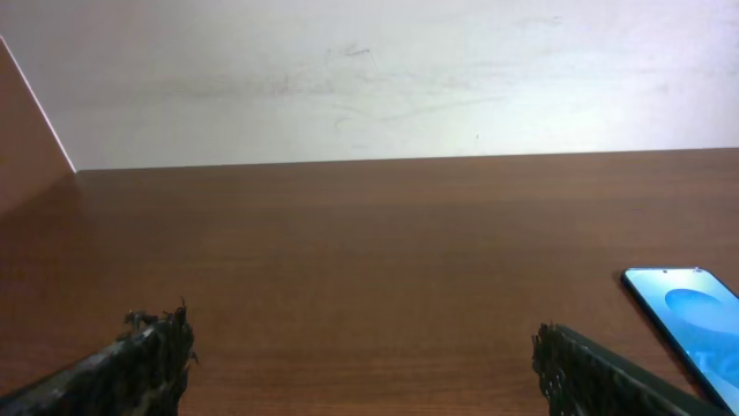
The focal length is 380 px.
How far from the camera would you say the spot at (114, 224) is in millimetres? Reply in plain English.
Answer: 489 mm, roughly.
Could you tell me how far apart the spot at (238, 123) and the spot at (114, 224) really are in millimetres? Reply in plain English.
Answer: roughly 228 mm
Determine whether the spot at (238, 123) is positioned farther from the camera than the spot at (148, 281).
Answer: Yep
how much further is the spot at (134, 142) than the spot at (173, 286) from the cam
In millimetres, please. Reply in plain English.
Answer: By about 239 mm.
How far do you reckon the spot at (134, 142) is from the spot at (173, 286) in millimetres? Reply in plain English.
Answer: Around 360 mm, point to point.
